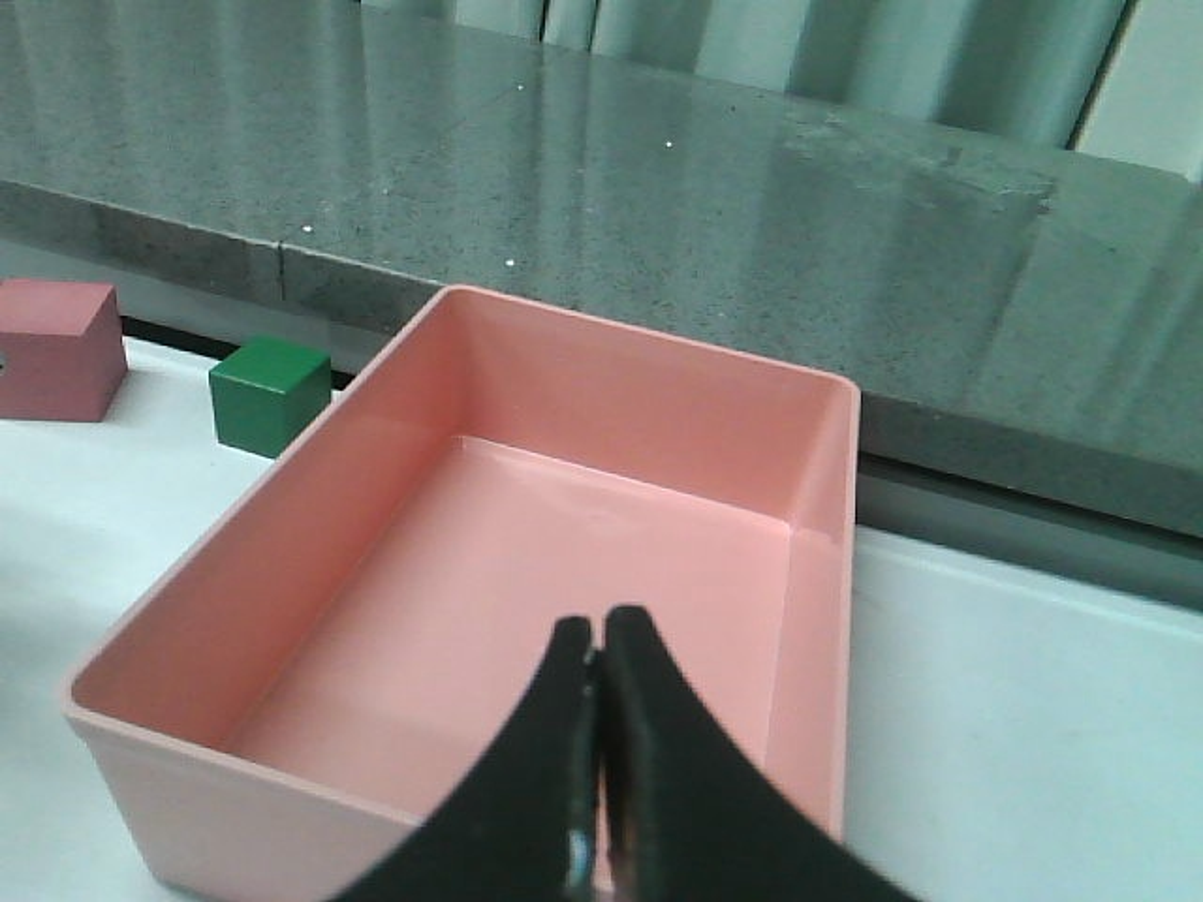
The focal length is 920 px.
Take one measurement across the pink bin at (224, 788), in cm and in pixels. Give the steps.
Real span ~ 25.5 cm
Opposite edges: (153, 586), (850, 613)
Apparent span = sqrt((850 - 153)**2 + (613 - 586)**2) = 698 px
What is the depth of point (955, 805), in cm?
41.2
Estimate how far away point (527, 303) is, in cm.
52.0
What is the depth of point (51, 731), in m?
0.383
